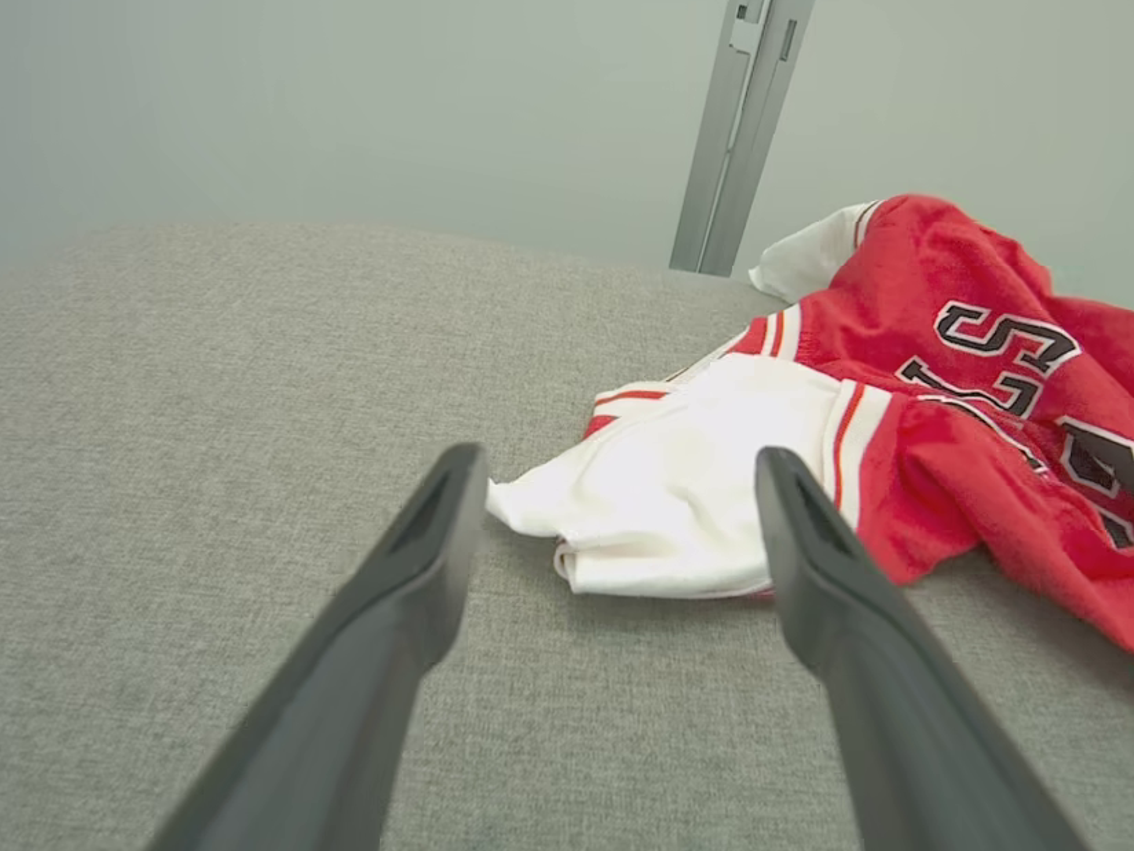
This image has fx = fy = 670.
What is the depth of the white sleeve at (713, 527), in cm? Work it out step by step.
Physical size ≈ 7.0 cm
Edges: (647, 409), (749, 592)
Size in pixels = √((749 − 647)² + (592 − 409)²) = 210 px
Distance from the camera = focal length × physical size / size in pixels = 670 × 7.0 / 210 = 22.3 cm
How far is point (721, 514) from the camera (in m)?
0.20
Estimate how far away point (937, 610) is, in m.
0.23
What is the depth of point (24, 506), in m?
0.21
